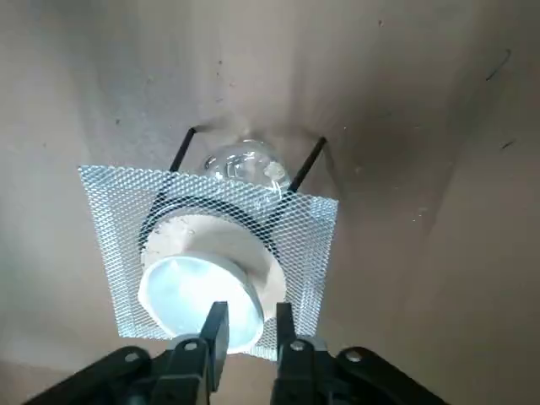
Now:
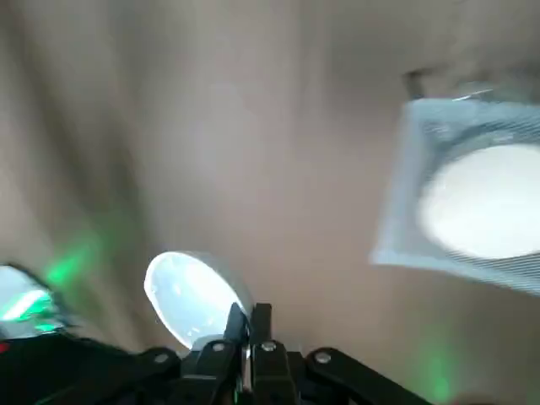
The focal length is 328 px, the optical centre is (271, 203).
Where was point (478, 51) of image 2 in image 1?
[241, 112]
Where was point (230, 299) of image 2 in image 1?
moved
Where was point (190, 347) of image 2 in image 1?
moved
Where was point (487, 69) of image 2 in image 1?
[253, 130]
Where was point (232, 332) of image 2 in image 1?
on the gripper
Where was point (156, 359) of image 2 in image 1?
on the gripper
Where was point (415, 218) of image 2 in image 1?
[133, 299]
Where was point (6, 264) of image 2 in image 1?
out of view
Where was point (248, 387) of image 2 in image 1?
on the gripper
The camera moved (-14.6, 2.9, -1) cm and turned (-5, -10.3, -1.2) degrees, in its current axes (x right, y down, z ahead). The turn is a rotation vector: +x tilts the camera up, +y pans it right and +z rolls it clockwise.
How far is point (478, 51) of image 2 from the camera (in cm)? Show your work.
Match in image 1: (241, 112)
Lens distortion: small
Corrected for the turn = (241, 112) rotated by (5, 10.3, 1.2) degrees = (302, 80)
Disparity in x = 302 − 478 = -176 px
Pixels from centre = 302 − 271 = 31 px
Depth = (focal length × move right − pixels from centre × move ahead) / disparity = (328 × (-14.6) − 31 × (-1)) / (-176) = (-4788.8 − (-31)) / (-176) = -4757.8 / (-176) = 27.0 cm
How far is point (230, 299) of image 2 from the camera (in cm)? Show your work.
Match in image 1: it moved, so can't triangulate
Depth by eye ≈ 16.7 cm
